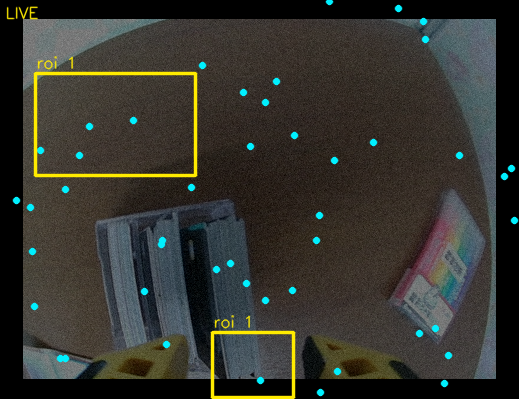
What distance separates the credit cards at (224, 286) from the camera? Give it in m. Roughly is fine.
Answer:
0.12
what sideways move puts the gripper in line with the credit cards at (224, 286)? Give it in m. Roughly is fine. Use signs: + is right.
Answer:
-0.02
